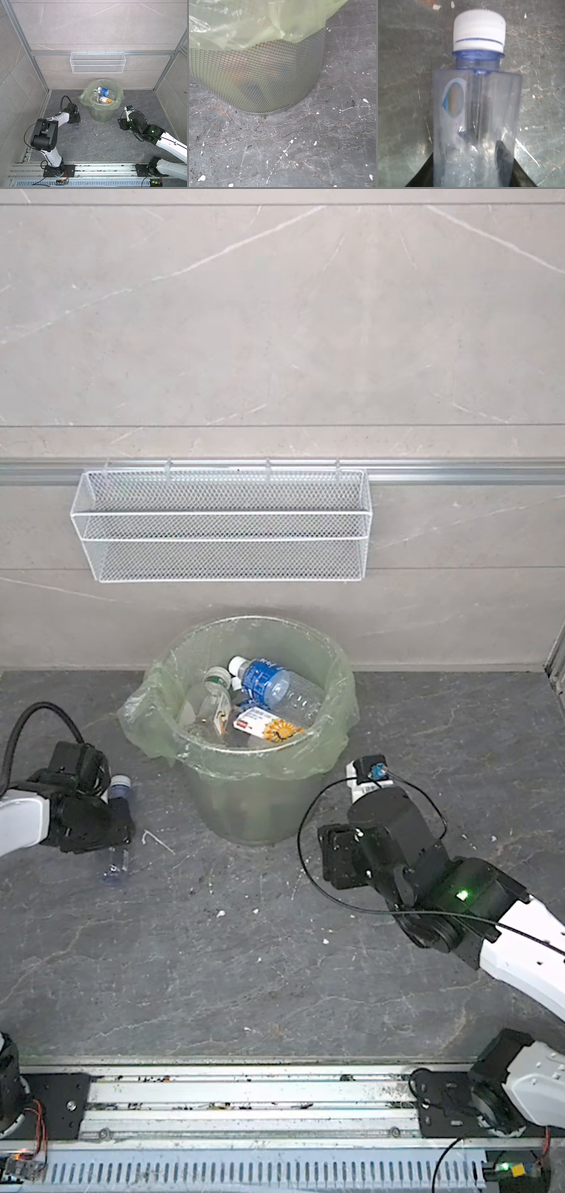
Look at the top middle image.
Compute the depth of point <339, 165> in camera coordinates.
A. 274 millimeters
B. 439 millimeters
A
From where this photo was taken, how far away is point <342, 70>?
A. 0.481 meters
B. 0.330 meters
B
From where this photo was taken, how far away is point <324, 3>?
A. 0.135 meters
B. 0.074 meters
A
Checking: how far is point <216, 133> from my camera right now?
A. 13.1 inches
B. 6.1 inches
A
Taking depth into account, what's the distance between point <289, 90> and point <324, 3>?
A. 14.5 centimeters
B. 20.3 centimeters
A
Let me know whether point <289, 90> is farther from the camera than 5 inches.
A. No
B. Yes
B
